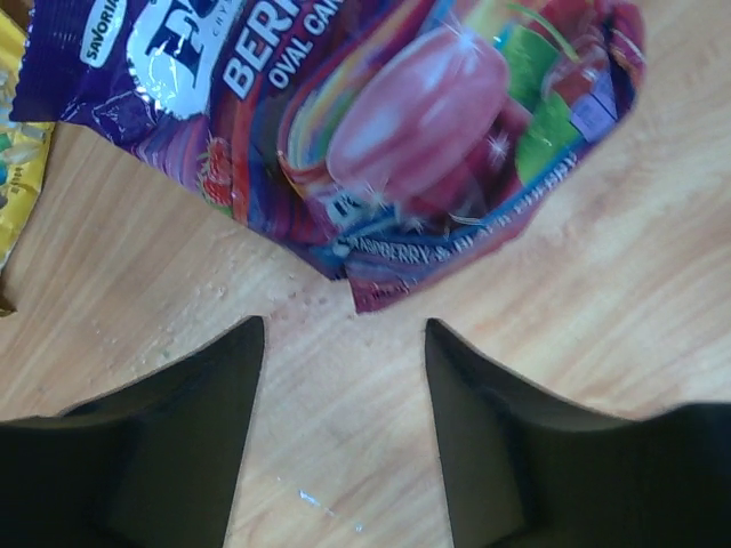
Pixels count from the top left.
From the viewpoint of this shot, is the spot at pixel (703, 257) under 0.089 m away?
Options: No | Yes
No
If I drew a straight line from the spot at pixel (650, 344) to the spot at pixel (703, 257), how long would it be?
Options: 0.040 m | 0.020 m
0.040 m
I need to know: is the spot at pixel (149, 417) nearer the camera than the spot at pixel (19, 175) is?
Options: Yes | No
Yes
